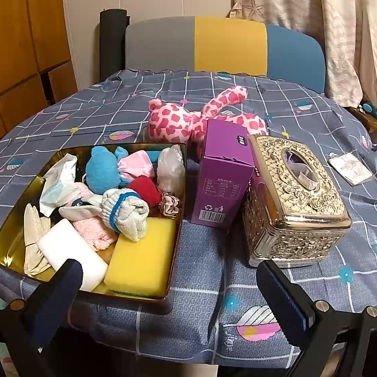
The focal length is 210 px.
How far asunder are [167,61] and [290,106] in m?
0.646

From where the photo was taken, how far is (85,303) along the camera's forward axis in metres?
0.206

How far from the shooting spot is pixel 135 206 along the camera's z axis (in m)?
0.219

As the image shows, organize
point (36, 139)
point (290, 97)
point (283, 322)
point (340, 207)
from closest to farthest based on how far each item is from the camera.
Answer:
point (283, 322)
point (340, 207)
point (36, 139)
point (290, 97)

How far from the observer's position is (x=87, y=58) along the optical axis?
3.696ft

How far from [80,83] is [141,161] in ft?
4.470

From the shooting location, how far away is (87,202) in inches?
10.33

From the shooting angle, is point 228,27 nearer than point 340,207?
No

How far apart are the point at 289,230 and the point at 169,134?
264 mm

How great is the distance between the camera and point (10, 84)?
2.102ft

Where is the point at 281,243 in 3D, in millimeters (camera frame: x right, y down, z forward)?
(99, 56, 201)

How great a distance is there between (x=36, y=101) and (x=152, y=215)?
1105 mm

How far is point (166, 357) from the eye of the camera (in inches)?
7.74

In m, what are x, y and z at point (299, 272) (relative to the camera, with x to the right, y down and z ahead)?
(0.152, 0.110, 0.237)

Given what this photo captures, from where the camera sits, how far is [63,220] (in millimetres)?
238

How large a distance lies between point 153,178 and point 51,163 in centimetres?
21.6

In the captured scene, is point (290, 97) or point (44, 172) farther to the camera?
point (290, 97)

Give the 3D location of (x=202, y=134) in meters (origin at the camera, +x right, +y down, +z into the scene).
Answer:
(0.024, -0.094, 0.360)

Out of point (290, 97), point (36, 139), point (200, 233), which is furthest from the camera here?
point (290, 97)

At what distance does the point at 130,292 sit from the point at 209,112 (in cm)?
31.8

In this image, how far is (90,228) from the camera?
0.811ft

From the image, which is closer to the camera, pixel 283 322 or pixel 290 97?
pixel 283 322

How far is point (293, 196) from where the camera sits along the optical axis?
0.199 m
